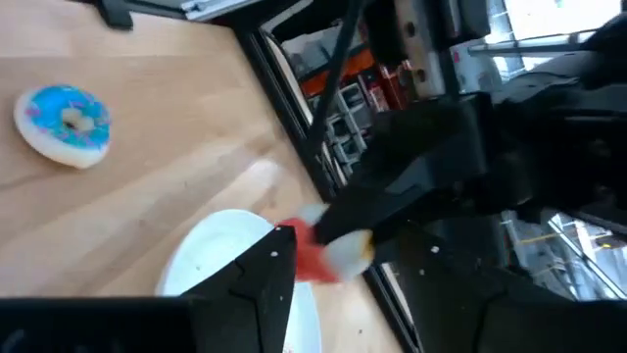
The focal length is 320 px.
Query: Suppose the fingertips of the gripper sit at the origin. Along the camera axes, x forward, y right, z down, where is the blue donut, in mm?
Result: 72, -157, -62
